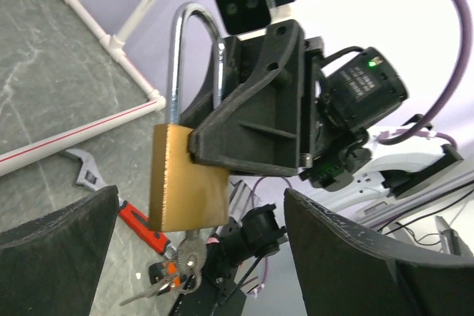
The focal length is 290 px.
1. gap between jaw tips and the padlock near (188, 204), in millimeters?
About 24 mm from the padlock near (188, 204).
